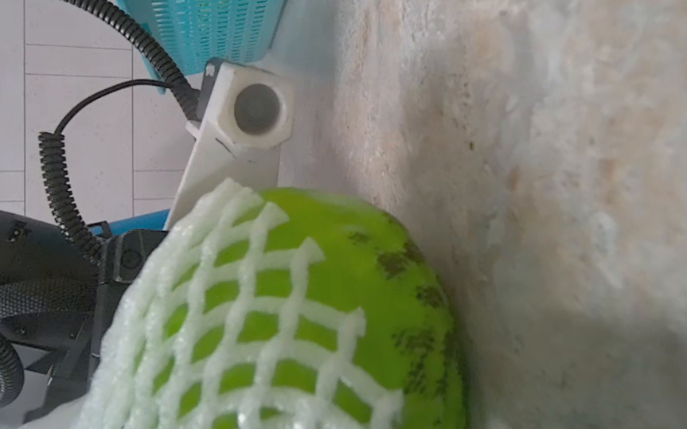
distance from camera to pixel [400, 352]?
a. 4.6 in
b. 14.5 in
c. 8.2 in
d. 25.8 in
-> a.
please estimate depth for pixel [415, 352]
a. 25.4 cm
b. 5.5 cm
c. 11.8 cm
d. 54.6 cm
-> c.
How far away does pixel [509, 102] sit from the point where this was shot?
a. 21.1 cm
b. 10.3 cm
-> b.
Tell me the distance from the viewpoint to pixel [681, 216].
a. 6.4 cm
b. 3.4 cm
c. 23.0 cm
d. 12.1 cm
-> a.
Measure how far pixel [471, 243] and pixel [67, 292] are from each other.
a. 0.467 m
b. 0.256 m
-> b.
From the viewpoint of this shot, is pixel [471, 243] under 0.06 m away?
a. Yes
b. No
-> b.
